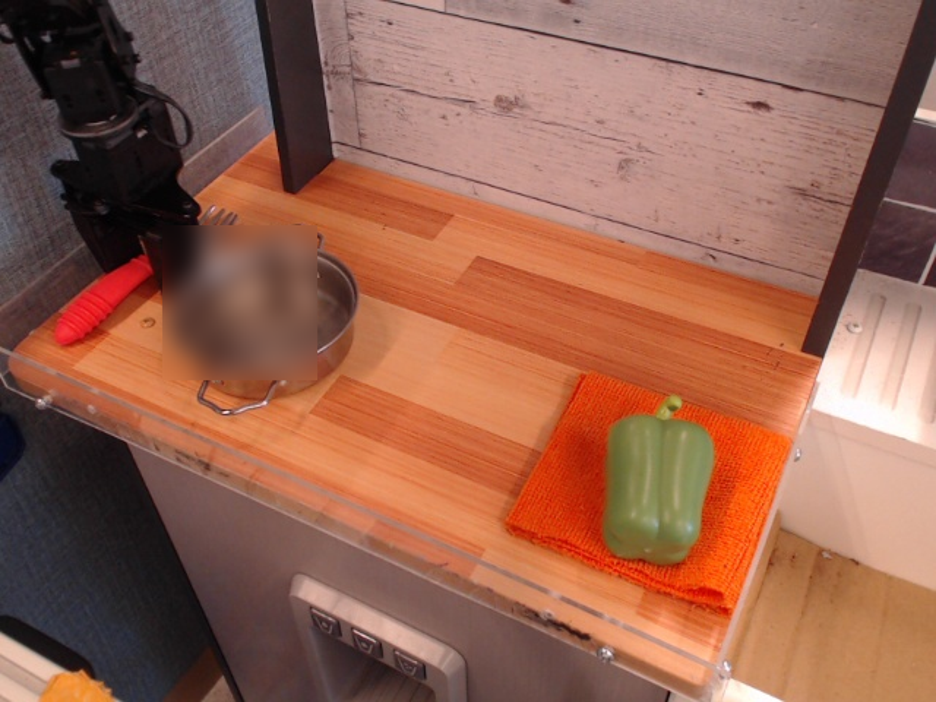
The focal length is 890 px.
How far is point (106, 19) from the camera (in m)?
0.416
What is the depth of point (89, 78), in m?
0.432
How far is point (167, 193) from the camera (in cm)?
48.0
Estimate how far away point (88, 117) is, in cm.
44.5
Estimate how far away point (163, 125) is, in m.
0.478
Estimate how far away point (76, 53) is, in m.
0.430
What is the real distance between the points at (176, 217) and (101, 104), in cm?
6.5
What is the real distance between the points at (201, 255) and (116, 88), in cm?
9.3
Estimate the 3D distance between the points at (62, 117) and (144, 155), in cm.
4.3
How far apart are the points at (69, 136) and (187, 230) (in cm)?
7.2
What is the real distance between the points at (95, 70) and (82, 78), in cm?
0.8
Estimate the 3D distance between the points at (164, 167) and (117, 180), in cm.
3.1
